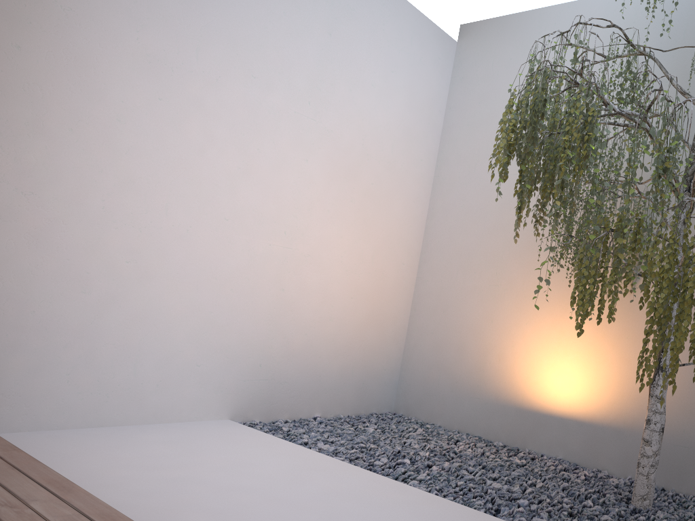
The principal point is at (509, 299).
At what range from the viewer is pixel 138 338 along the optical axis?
3.07 meters

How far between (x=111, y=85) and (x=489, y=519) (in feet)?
9.21

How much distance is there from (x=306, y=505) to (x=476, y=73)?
147 inches

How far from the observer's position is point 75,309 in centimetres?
281

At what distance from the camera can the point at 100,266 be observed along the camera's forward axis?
113 inches

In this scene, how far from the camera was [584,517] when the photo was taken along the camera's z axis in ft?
9.02

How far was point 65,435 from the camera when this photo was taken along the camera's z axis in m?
2.73

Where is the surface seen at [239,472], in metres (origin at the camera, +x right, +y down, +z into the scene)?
(-1.19, 0.78, 2.57)

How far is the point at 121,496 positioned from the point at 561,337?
106 inches

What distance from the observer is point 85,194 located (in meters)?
2.79

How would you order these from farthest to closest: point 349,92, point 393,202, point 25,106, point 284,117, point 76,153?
point 393,202 > point 349,92 > point 284,117 > point 76,153 > point 25,106

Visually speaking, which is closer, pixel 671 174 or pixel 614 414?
pixel 671 174

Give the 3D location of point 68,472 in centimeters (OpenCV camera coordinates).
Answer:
(-173, 69, 226)

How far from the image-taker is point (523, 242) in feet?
14.2

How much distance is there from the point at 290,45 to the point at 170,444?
8.13 ft

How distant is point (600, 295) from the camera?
2516 millimetres

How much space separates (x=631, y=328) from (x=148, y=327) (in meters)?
2.86

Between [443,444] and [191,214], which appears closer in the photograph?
[191,214]

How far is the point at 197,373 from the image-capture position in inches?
132

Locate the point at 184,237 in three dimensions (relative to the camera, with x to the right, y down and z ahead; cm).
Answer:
(-183, -35, 321)

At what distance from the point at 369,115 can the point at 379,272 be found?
1.18 metres

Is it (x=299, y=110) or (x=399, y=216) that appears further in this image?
(x=399, y=216)

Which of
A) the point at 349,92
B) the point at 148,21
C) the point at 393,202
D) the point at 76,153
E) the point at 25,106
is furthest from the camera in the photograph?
the point at 393,202
